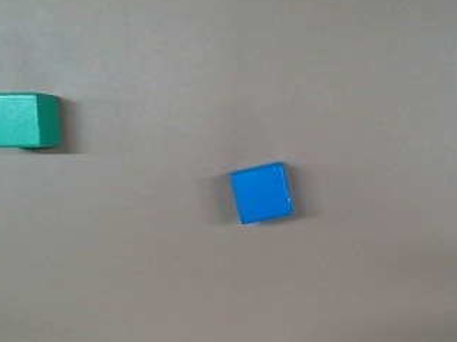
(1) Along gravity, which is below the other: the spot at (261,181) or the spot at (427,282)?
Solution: spot at (427,282)
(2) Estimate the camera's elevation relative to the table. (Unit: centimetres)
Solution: 56.6
